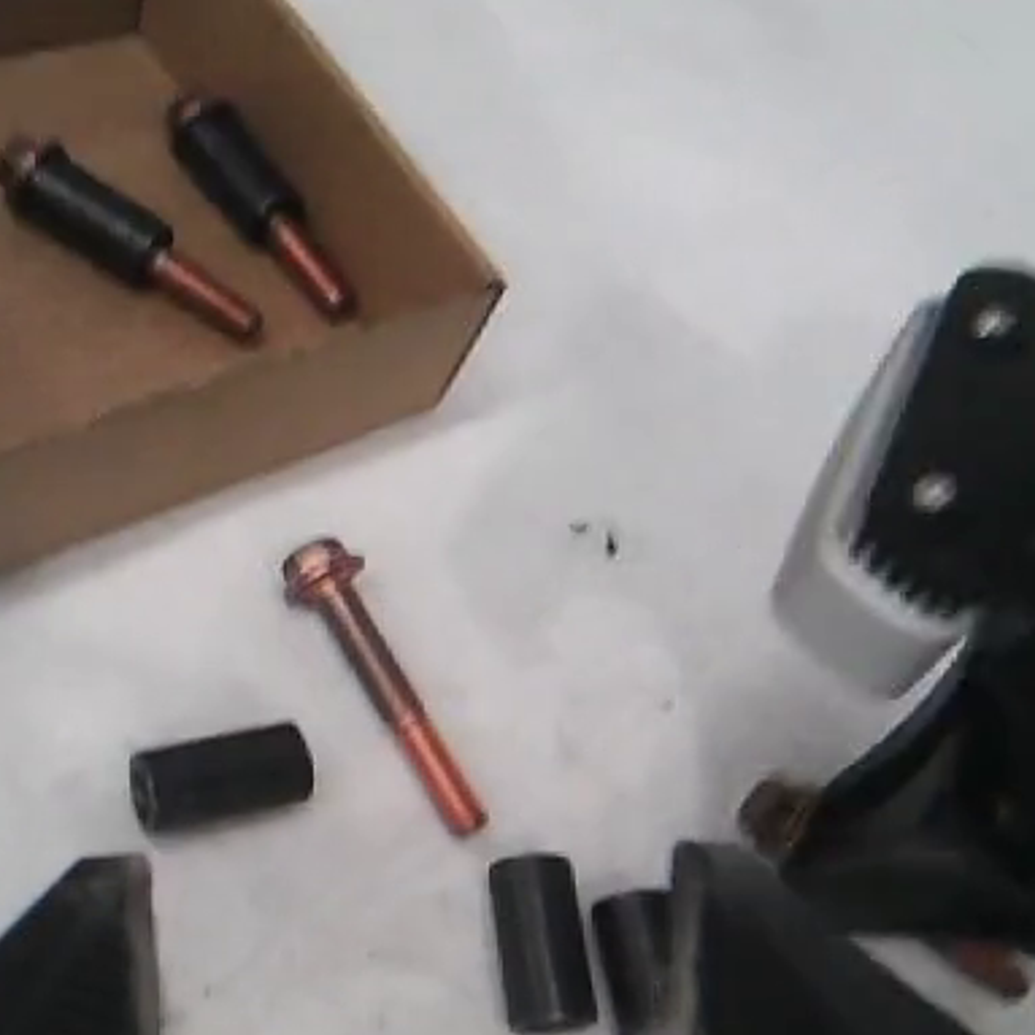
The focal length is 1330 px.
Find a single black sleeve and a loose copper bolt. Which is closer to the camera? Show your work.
Single black sleeve: pixel (222, 779), depth ≈ 25.6 cm
Loose copper bolt: pixel (382, 685), depth ≈ 28.5 cm
Comparison: 25.6 < 28.5
Closer to the camera: single black sleeve
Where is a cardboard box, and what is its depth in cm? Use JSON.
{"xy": [179, 436], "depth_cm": 26.7}
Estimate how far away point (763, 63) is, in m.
0.457
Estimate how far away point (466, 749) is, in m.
0.291
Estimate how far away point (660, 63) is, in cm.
44.3
